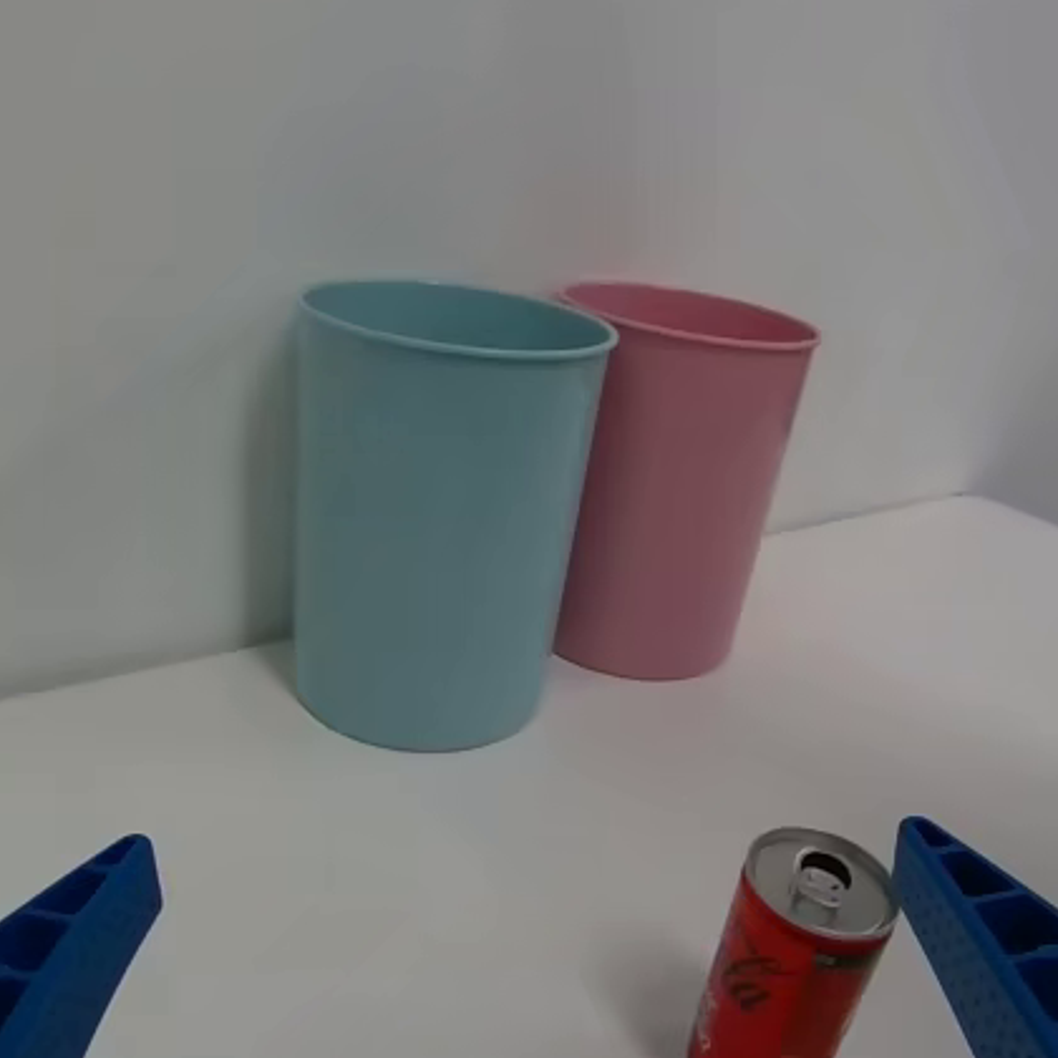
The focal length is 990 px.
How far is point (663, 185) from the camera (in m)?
0.653
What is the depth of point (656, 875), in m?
0.473
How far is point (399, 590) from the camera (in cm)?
49.3
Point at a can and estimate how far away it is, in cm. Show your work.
Pixel: (792, 981)
Endpoints: (714, 960), (855, 1007)
Span in the image = √((855 − 714)² + (1007 − 960)²) = 149 px
Physical span ≈ 4.8 cm
Depth = focal length × physical span ÷ span in the image = 990 × 4.8 ÷ 149 = 31.9 cm
